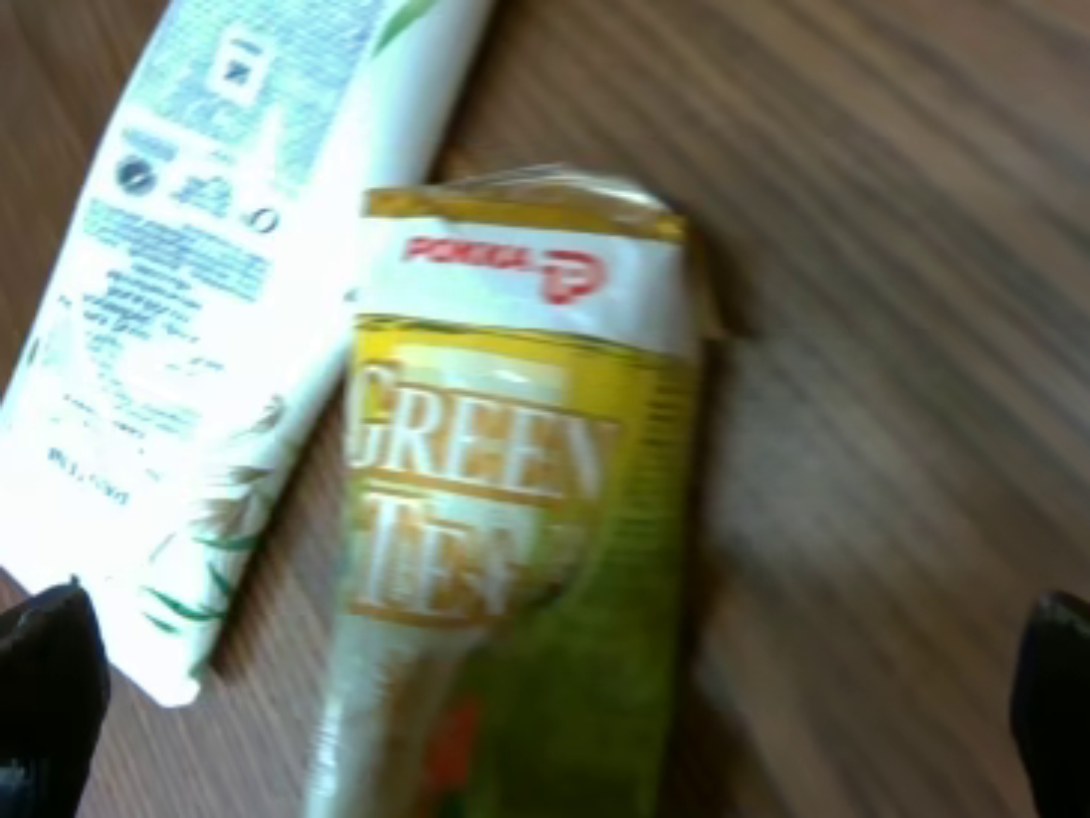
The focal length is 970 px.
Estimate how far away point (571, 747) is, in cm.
14.8
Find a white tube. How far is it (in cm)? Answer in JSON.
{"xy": [285, 102], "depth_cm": 18.3}
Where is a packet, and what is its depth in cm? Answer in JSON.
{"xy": [524, 362], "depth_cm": 14.3}
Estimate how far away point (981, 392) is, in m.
0.164
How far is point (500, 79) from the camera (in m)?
0.206
